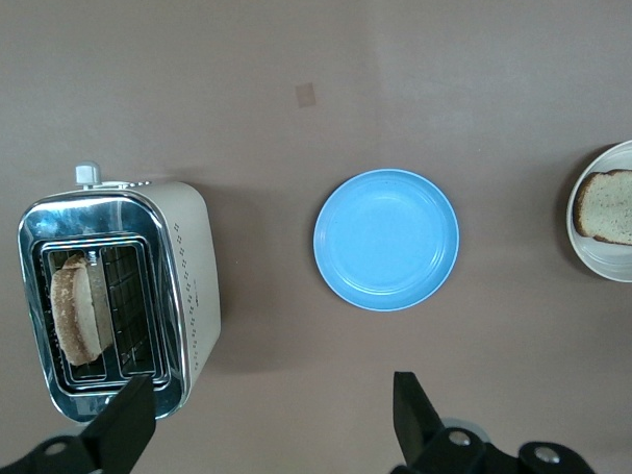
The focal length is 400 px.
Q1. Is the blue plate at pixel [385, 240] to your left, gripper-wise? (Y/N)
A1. N.

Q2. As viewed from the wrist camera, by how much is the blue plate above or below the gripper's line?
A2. You need 1.0 cm up.

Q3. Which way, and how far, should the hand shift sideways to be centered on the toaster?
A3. Best guess: 14.4 cm left.

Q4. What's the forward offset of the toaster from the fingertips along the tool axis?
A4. 22.9 cm ahead.

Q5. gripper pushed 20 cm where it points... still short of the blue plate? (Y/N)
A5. Y.

